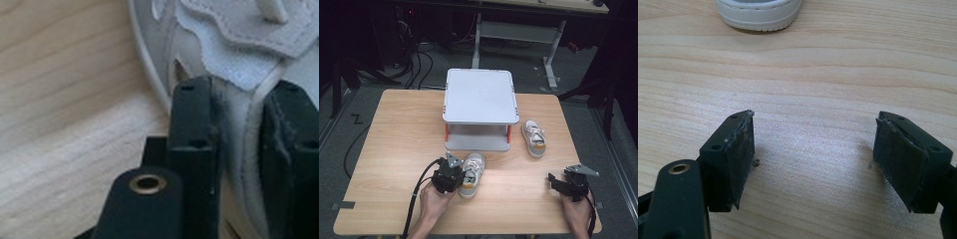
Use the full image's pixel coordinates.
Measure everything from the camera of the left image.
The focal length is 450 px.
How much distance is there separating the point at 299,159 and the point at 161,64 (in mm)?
72

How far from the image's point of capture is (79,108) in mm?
164

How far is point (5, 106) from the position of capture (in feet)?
0.538

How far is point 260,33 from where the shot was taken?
0.305 ft

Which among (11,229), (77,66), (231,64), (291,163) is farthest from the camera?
(77,66)

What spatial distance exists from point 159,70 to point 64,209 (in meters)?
0.055

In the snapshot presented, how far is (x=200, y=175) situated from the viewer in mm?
77

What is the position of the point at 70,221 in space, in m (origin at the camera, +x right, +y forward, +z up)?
(-0.028, 0.149, -0.033)

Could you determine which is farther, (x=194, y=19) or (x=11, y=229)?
(x=11, y=229)

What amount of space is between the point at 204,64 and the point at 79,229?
7.6 cm

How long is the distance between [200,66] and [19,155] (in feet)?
0.267

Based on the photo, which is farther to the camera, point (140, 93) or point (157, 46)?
point (140, 93)

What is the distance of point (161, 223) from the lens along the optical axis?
64 mm

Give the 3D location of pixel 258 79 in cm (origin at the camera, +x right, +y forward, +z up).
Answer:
(2.1, 9.1, 0.8)

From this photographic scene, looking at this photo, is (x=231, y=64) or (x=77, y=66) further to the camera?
(x=77, y=66)

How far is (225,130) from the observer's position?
0.308ft

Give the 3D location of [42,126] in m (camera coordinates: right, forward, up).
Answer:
(-0.041, 0.161, -0.002)

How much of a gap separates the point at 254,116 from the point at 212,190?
2.1cm

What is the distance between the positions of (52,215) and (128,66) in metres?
0.059

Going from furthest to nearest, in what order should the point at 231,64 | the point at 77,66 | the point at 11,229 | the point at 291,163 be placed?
the point at 77,66
the point at 11,229
the point at 231,64
the point at 291,163

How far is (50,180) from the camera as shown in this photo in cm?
15.4

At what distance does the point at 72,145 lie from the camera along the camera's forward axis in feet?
0.521

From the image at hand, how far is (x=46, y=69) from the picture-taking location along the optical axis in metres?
0.169
